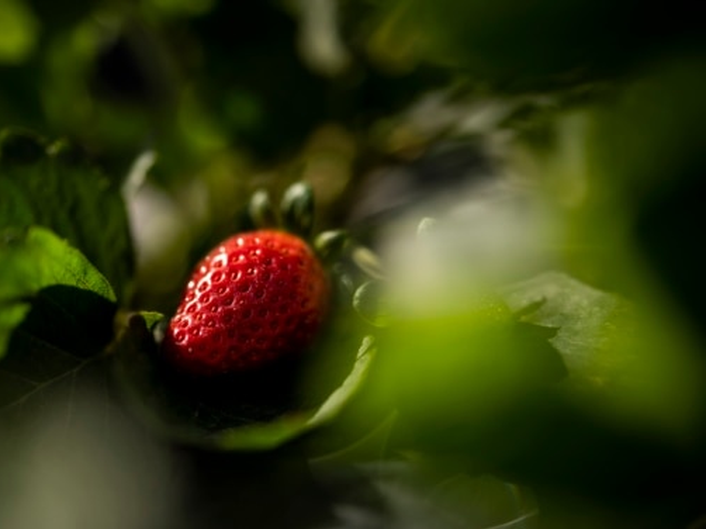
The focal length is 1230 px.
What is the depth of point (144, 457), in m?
0.23
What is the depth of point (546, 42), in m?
0.18
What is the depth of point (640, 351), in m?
0.19
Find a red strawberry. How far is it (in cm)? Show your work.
Pixel: (248, 304)
Edge pixels: (169, 360), (315, 256)
Apparent size = √((315 − 169)² + (360 − 256)²) = 179 px
Real size ≈ 3.3 cm
Depth = focal length × real size ÷ apparent size = 1230 × 3.3 ÷ 179 = 22.7 cm
